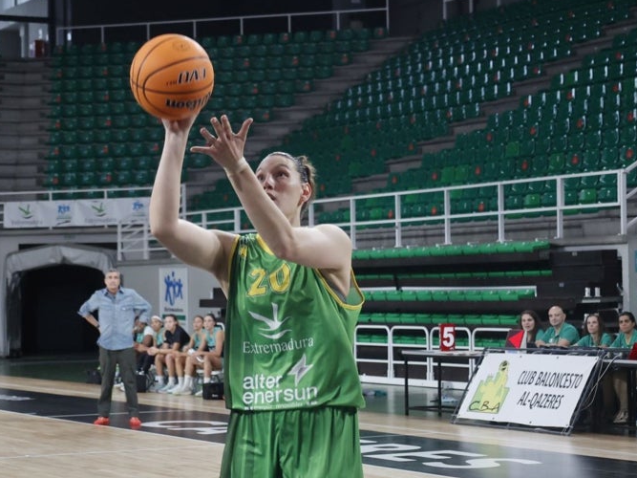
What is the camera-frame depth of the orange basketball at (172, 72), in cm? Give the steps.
Opposite edges: (172, 33), (172, 121)
Actual span across the line of sight ≈ 26.0 cm
Span in the image = 121 - 33 = 88 px
Focal length ≈ 1360 px
Distance = focal length * actual span / span in the image = 1360 * 26.0 / 88 = 401.8 cm
